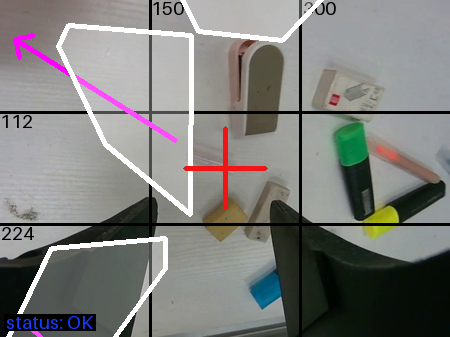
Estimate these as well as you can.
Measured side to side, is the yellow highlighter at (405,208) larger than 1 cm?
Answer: yes
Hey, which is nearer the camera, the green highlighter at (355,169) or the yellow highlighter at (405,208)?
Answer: green highlighter
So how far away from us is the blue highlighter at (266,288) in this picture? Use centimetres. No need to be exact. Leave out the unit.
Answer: 27
